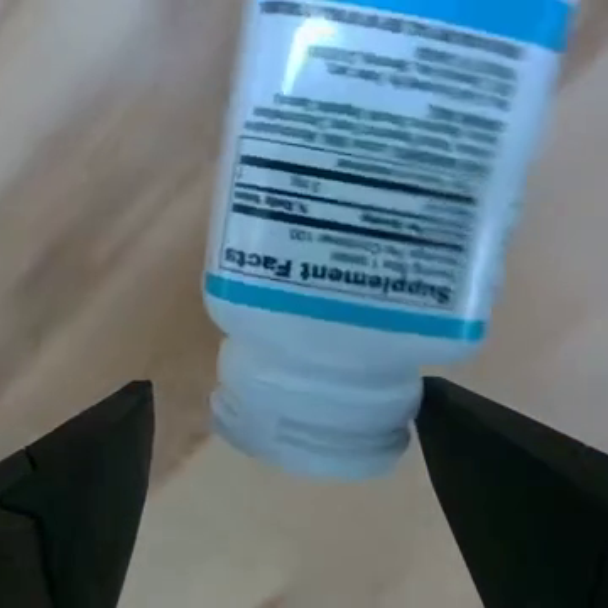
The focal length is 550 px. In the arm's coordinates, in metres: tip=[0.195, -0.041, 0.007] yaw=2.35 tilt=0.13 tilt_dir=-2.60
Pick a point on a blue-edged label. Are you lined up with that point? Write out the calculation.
Blue-edged label: at (325, 309)
Going straight down, the gripper lands at: (285, 404)
Gap right in the picture ≈ 0.005 m
Gap up in the picture ≈ 0.023 m
Picture right, in the arm's axes = (cos(yaw), sin(yaw)) = (cos(2.35), sin(2.35)) = (-0.703, 0.711)
Picture up, in the arm's axes = (-sin(yaw), cos(yaw)) = (-0.711, -0.703)
Move = gap right * picture right + gap up * picture up = 0.005 * (-0.703, 0.711) + 0.023 * (-0.711, -0.703) = (-0.020, -0.013) m
Goal = tip + move = (0.195, -0.041) + (-0.020, -0.013) = (0.175, -0.054) m
Distance to move = sqrt((-0.020)^2 + (-0.013)^2) = 0.024 m
Lined up (within 0.02 m)? 0.024 >= 0.02, so no
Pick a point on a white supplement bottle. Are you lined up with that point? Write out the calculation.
White supplement bottle: at (392, 95)
Going straight down, the gripper lands at: (285, 404)
Gap right in the picture ≈ 0.012 m
Gap up in the picture ≈ 0.055 m
Picture right, in the arm's axes = (cos(yaw), sin(yaw)) = (cos(2.35), sin(2.35)) = (-0.703, 0.711)
Picture up, in the arm's axes = (-sin(yaw), cos(yaw)) = (-0.711, -0.703)
Move = gap right * picture right + gap up * picture up = 0.012 * (-0.703, 0.711) + 0.055 * (-0.711, -0.703) = (-0.048, -0.030) m
Goal = tip + move = (0.195, -0.041) + (-0.048, -0.030) = (0.147, -0.071) m
Distance to move = sqrt((-0.048)^2 + (-0.030)^2) = 0.057 m
Lined up (within 0.02 m)? 0.057 >= 0.02, so no
